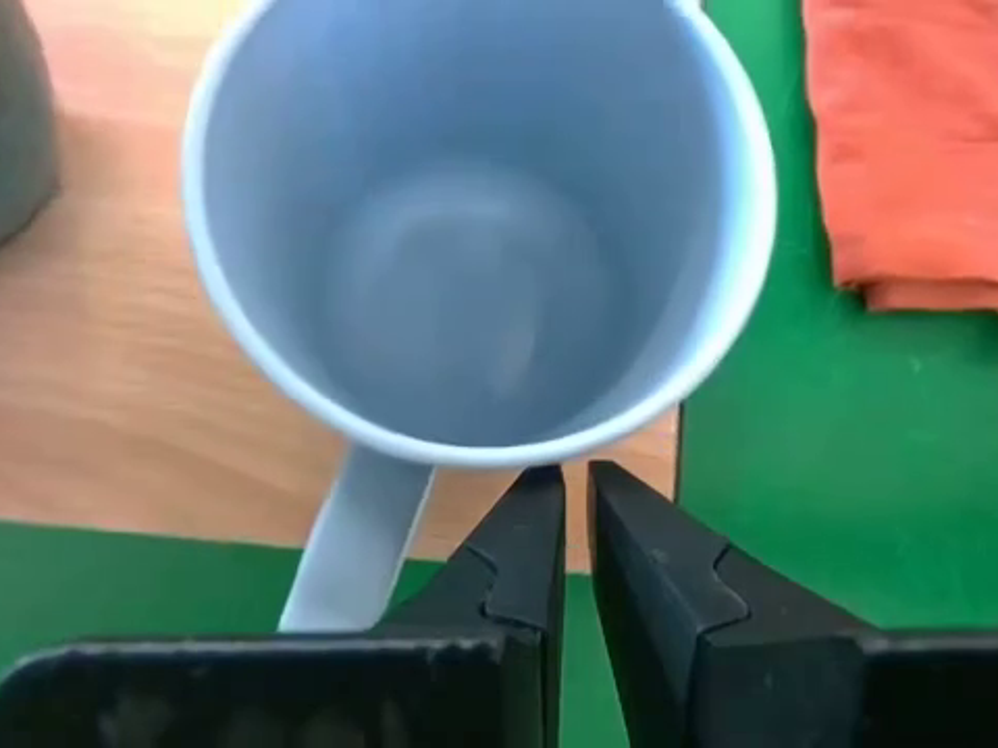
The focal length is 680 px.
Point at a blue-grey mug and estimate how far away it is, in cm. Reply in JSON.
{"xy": [481, 165], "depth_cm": 14.8}
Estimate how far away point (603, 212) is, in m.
0.144
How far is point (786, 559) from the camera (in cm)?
23.3
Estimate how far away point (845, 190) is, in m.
0.245
